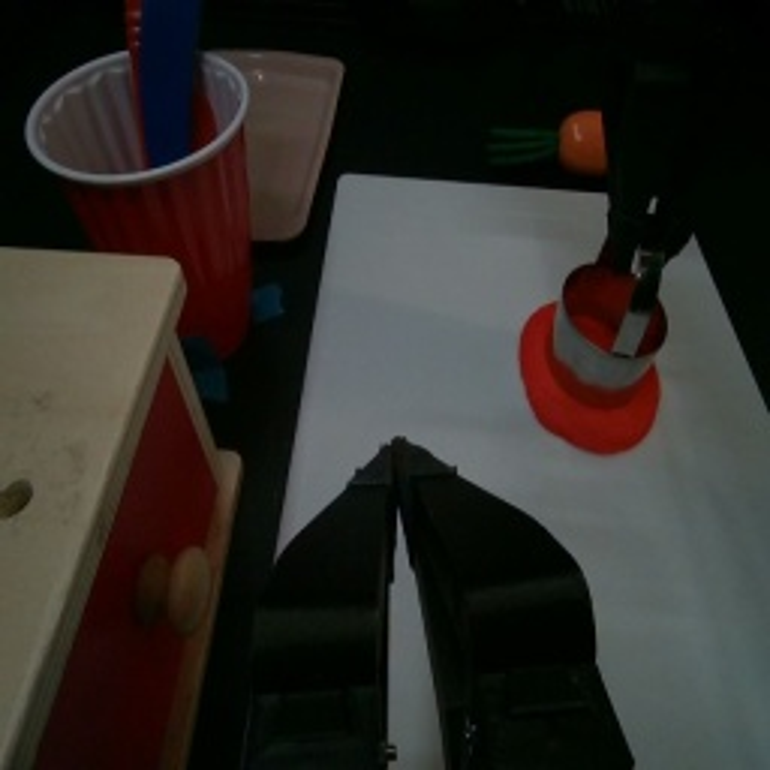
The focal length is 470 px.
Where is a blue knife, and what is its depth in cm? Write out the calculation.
Position in the image: (160, 46)
Edge pixels: (141, 80), (195, 83)
Apparent span = sqrt((195 - 141)^2 + (83 - 80)^2) = 54 px
True span ≈ 2.5 cm
Depth = focal length * true span / apparent span = 470 * 2.5 / 54 = 21.8 cm
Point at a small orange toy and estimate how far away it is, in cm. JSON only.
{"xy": [579, 136], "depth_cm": 35.8}
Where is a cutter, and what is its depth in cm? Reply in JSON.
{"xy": [609, 329], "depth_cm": 24.8}
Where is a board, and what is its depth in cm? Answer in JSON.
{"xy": [482, 410], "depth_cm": 26.6}
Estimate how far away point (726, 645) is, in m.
0.207
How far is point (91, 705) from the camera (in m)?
0.134
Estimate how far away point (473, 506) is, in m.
0.097
